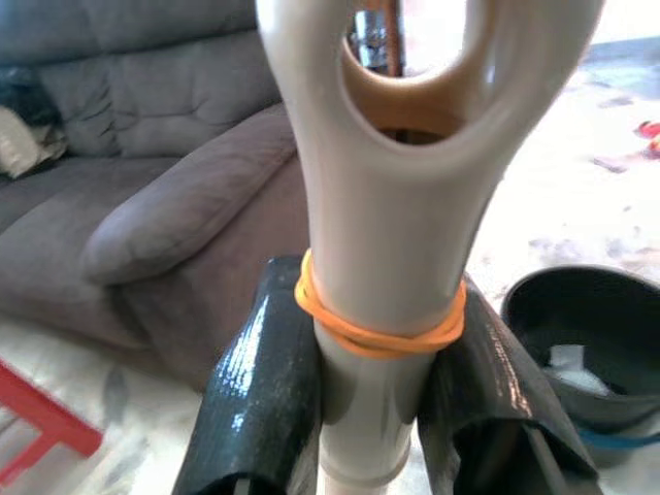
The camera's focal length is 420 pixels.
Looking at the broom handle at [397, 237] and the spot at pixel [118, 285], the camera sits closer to the broom handle at [397, 237].
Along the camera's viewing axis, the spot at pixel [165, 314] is 828 millimeters out.
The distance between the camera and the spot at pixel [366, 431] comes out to 78 millimeters.
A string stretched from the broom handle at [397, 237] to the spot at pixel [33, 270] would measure 1107 millimeters.
